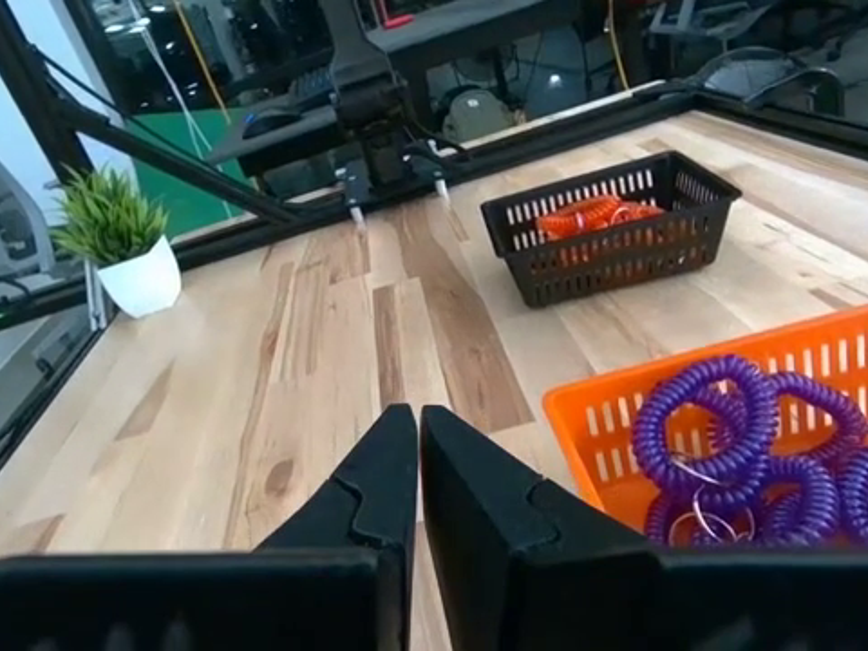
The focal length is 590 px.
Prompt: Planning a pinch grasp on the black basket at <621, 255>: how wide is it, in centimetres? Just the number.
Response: 14.9

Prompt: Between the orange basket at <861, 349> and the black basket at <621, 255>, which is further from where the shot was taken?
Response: black basket

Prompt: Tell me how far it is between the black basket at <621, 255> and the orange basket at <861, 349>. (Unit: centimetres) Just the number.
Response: 16.8

